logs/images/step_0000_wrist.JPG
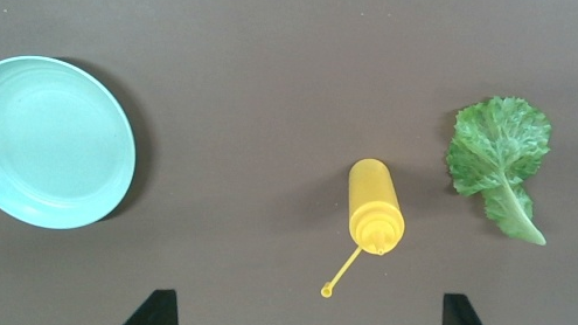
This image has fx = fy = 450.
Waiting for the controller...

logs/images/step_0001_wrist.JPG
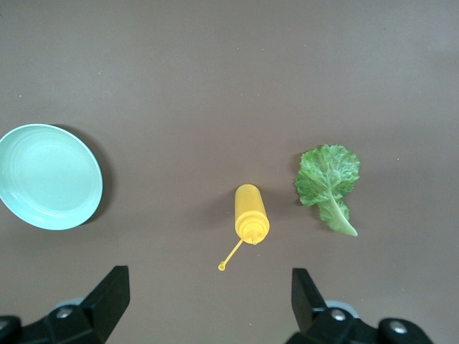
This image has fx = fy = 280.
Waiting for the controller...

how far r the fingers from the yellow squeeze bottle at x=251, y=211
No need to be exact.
approx. 23 centimetres
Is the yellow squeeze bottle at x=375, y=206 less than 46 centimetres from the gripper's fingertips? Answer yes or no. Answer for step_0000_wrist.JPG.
yes
